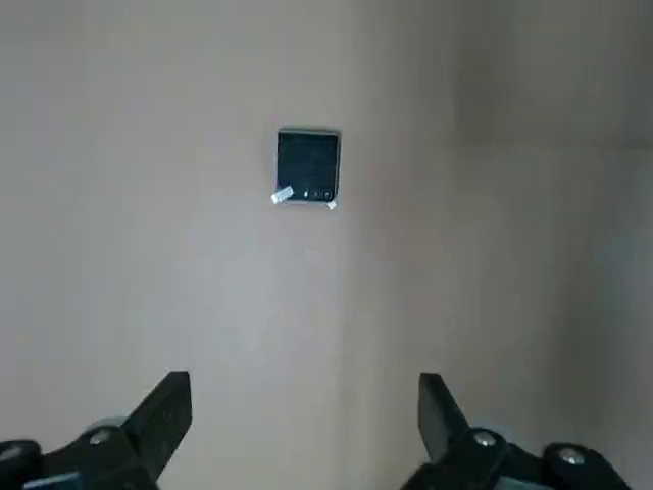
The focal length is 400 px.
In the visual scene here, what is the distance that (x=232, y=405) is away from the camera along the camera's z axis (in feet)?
1.85

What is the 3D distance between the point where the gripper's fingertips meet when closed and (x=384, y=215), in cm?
38.1

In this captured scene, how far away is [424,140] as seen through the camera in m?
0.50

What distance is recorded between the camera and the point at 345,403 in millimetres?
563

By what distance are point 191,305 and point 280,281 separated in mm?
127

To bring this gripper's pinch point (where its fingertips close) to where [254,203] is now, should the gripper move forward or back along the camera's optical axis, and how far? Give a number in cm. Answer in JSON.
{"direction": "forward", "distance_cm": 35.4}

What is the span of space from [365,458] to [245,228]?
1.237 feet

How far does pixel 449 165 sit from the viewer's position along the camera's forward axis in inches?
19.88

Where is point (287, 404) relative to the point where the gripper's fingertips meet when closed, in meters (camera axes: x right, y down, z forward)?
(-0.050, 0.170, 0.408)

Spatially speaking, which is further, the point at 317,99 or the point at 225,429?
the point at 225,429

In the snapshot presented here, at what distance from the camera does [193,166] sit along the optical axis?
19.76 inches

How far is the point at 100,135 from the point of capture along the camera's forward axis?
0.50 m

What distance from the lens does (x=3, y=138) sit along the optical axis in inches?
19.72

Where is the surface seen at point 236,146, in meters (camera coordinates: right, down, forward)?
(-0.115, -0.131, 0.496)

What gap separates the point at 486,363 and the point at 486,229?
7.47 inches

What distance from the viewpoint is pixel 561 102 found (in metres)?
0.49

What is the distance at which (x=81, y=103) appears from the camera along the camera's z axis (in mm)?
490

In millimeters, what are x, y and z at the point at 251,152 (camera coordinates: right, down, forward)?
(-96, -123, 496)

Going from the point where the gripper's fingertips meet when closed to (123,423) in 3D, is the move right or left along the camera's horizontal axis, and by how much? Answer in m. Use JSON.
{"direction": "left", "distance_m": 0.049}

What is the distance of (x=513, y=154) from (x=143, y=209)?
48.3cm

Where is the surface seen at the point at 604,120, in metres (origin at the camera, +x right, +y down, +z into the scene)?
(0.348, -0.163, 0.494)

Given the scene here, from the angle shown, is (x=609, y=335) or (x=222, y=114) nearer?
(x=222, y=114)

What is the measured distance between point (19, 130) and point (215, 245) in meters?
0.28

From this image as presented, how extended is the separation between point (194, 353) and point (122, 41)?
1.345 feet

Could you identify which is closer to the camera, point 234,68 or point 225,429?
point 234,68
